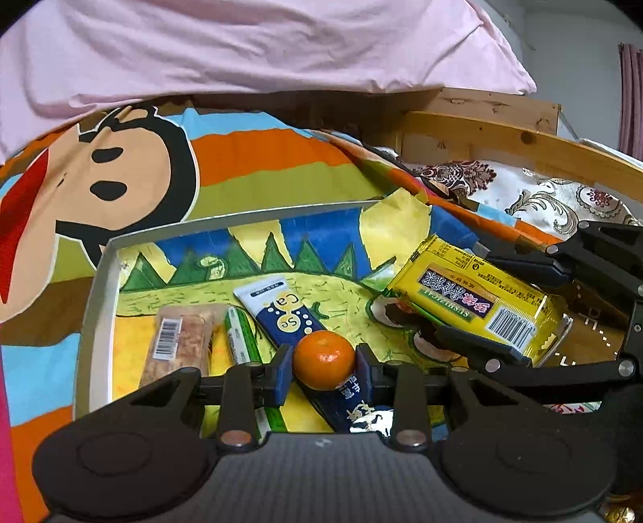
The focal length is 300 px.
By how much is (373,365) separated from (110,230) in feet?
0.926

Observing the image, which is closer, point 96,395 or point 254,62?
point 96,395

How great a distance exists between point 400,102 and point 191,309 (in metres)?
0.649

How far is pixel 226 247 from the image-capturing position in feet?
0.923

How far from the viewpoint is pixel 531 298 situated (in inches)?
5.27

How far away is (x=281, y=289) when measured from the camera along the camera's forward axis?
0.763ft

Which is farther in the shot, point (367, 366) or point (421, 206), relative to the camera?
point (421, 206)

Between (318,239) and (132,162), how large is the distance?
9.91 inches

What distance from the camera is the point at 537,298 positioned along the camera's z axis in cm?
13.1

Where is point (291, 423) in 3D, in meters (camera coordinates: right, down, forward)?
(-0.019, 0.083, 0.157)

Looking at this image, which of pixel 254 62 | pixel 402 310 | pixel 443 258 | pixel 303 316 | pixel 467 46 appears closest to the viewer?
pixel 443 258

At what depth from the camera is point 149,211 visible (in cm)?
27.4

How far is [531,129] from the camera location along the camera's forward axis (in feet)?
1.301

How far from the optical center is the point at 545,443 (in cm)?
4.4

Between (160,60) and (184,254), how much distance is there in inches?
15.35

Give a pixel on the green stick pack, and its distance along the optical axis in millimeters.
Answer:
[241, 342], 180 millimeters

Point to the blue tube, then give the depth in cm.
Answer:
(273,324), 20.6 cm

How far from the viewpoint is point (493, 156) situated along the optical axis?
459 mm

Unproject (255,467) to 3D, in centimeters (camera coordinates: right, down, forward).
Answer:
(-1.4, 3.7, 4.9)
